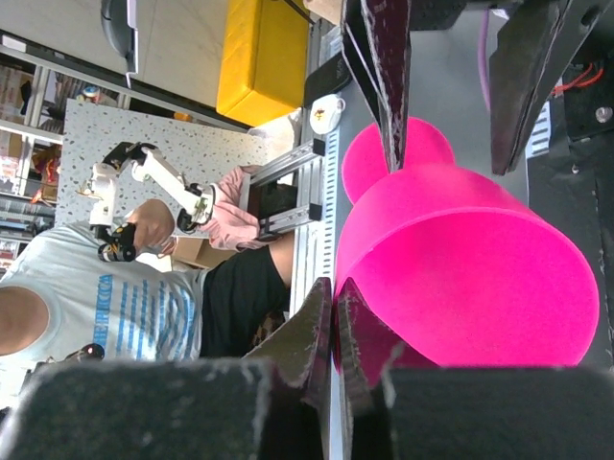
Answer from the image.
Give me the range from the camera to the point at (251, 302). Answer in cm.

102.8cm

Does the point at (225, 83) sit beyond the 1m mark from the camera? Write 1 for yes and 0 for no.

1

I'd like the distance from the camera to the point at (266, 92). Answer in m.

2.324m

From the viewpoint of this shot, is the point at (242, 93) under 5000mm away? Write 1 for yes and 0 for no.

1

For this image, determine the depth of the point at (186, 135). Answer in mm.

2495mm

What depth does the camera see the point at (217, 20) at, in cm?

268.2cm

